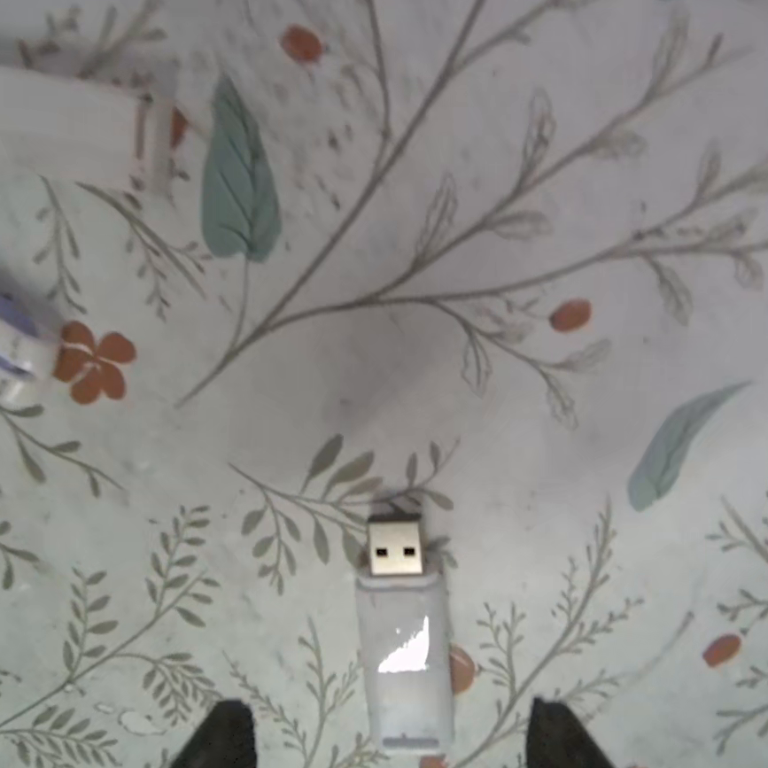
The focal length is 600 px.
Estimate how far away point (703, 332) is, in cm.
11.9
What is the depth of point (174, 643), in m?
0.147
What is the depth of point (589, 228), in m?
0.117
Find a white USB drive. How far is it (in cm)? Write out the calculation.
Pixel: (399, 591)
Opposite edges: (395, 517), (414, 754)
Span in the image = sqrt((414 - 395)**2 + (754 - 517)**2) = 238 px
Real span ~ 5.4 cm
Distance = focal length * real span / span in the image = 600 * 5.4 / 238 = 13.6 cm
